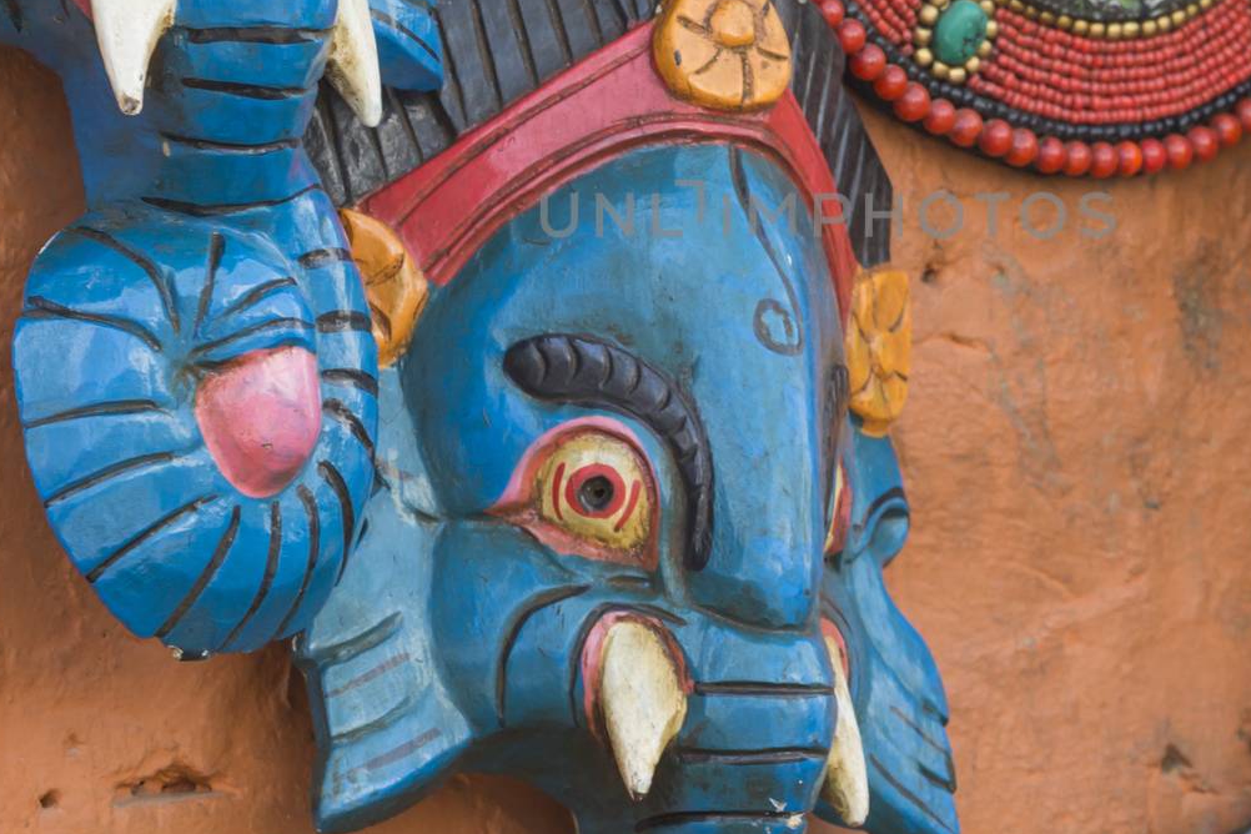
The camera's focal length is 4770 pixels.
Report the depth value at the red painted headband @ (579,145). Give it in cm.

I'd say 104.5 cm.

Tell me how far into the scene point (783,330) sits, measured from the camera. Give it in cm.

Point (783,330) sits about 104.0 cm away.

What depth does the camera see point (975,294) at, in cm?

About 117.8 cm from the camera.

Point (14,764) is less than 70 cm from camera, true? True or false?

False.

